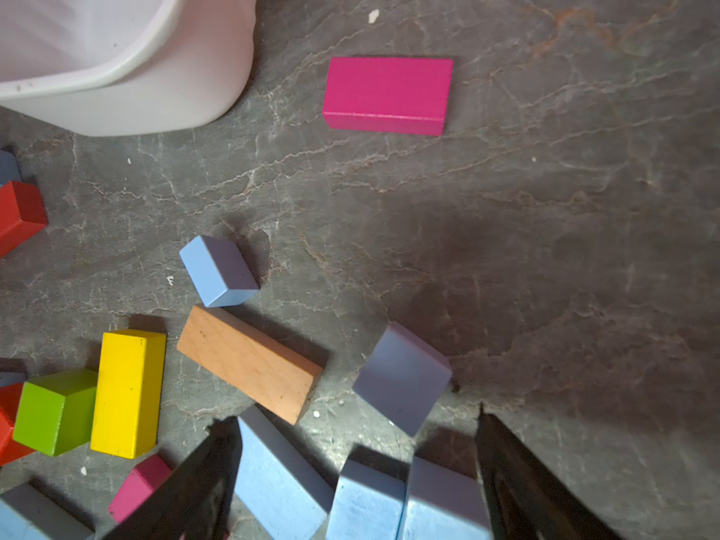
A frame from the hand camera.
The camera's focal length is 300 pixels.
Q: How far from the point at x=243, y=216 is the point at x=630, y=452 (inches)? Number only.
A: 8.3
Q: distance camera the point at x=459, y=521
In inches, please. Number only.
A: 4.6
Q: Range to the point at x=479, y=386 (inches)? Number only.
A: 5.6
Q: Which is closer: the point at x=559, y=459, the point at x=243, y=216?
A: point at x=559, y=459
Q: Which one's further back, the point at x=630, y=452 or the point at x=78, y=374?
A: point at x=78, y=374
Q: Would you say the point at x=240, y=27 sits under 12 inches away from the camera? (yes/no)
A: yes
